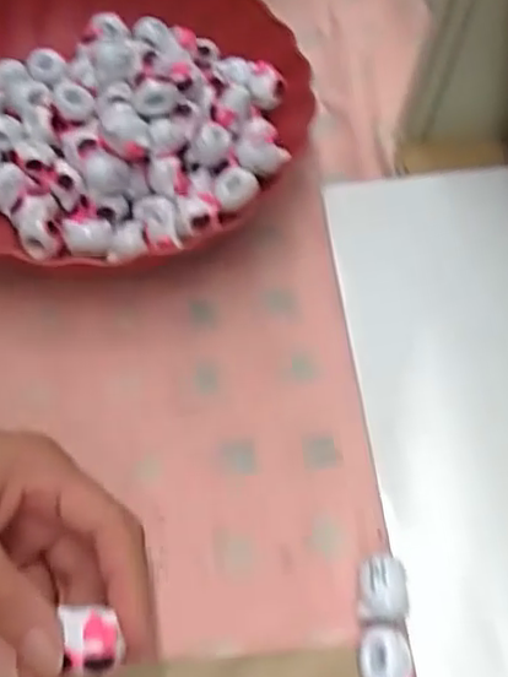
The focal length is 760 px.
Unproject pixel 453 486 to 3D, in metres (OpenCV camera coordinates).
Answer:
(0.095, 0.070, 0.373)

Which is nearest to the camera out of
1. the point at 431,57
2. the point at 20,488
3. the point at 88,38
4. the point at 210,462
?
the point at 20,488

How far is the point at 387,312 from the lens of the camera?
0.418 meters

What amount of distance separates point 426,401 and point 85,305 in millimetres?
185

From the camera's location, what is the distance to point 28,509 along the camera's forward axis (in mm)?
304

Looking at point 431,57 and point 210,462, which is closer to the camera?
point 210,462

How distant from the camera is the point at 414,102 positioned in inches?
17.18

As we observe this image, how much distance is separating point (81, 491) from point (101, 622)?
47 millimetres

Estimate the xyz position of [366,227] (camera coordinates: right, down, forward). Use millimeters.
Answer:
(64, -64, 432)

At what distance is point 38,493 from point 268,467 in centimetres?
11.7

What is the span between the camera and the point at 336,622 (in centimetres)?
33.5

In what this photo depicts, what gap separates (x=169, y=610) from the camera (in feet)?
1.085

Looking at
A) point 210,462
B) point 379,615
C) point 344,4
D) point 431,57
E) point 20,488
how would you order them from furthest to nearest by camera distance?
point 344,4, point 431,57, point 210,462, point 379,615, point 20,488

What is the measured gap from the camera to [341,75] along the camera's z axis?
47.7 cm

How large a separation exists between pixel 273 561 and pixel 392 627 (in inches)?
2.27

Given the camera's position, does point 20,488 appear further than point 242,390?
No

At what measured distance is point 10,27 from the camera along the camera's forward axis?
505 millimetres

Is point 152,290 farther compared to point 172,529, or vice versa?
point 152,290

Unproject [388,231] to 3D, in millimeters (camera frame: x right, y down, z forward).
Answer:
(76, -61, 431)

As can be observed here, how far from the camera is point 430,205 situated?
0.429 m

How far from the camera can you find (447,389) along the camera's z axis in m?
0.396

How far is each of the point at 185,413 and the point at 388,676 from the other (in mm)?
146

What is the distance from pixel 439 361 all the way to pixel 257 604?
155mm
